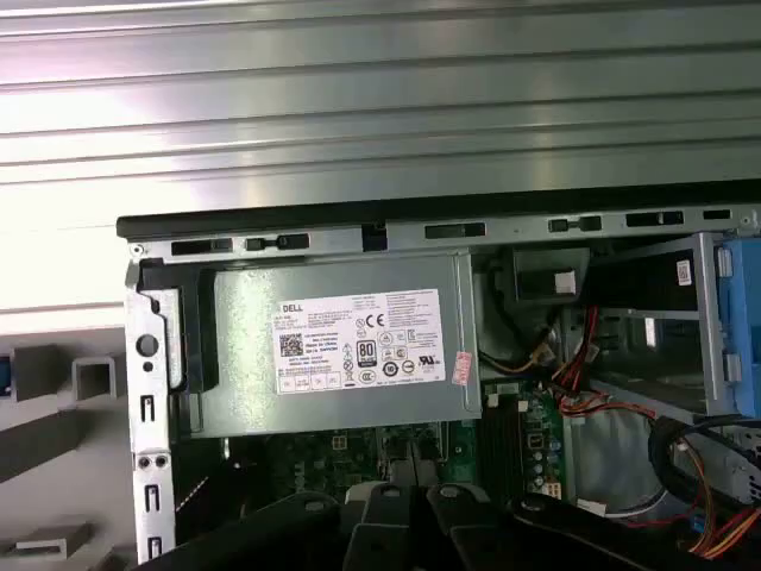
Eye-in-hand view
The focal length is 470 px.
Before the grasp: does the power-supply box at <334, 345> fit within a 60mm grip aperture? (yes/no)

no

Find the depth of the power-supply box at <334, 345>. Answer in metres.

0.214m

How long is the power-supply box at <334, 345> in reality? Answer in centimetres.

11.7cm

